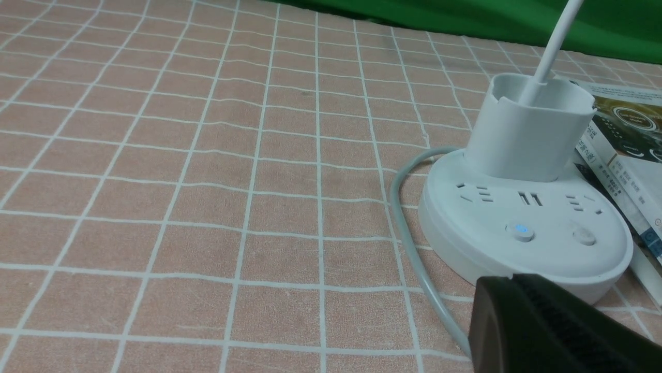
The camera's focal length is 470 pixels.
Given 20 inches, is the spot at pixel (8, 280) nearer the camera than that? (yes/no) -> yes
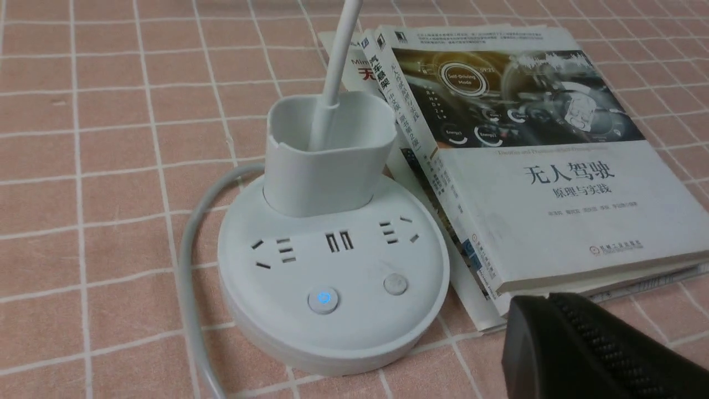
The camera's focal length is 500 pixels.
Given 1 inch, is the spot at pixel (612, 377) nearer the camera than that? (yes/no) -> no
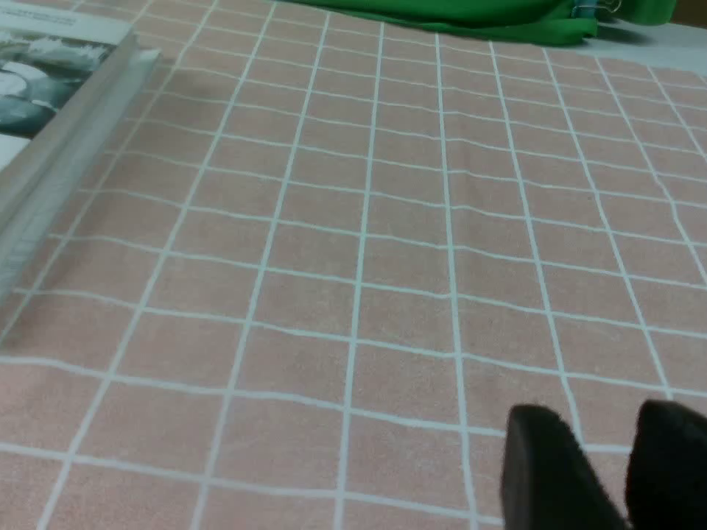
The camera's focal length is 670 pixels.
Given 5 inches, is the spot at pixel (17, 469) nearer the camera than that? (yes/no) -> no
